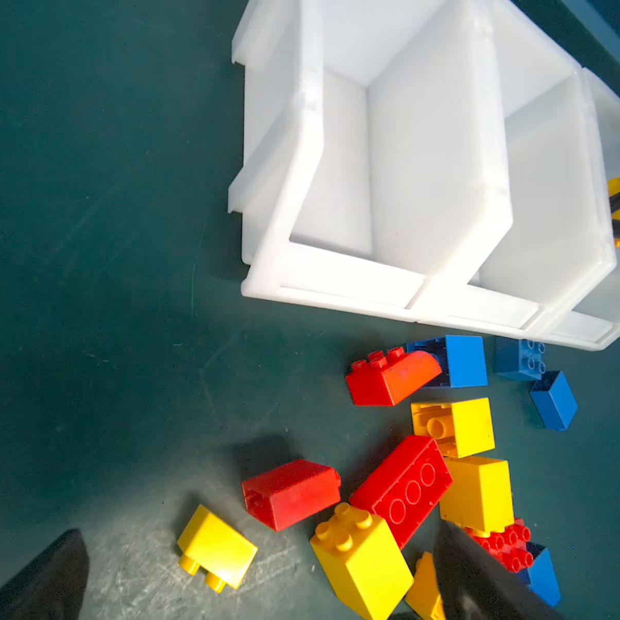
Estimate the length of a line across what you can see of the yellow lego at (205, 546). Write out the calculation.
True span ~ 3.3 cm
Opposite edges: (183, 531), (245, 573)
Apparent span = sqrt((245 - 183)**2 + (573 - 531)**2) = 75 px
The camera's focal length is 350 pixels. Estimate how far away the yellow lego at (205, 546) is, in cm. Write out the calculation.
Distance from the camera = focal length * true span / apparent span = 350 * 3.3 / 75 = 15.4 cm
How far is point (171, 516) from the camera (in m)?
0.16
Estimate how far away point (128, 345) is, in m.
0.16
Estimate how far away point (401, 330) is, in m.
0.24
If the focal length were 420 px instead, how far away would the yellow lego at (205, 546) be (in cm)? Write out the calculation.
Distance from the camera = focal length * true span / apparent span = 420 * 3.3 / 75 = 18.5 cm
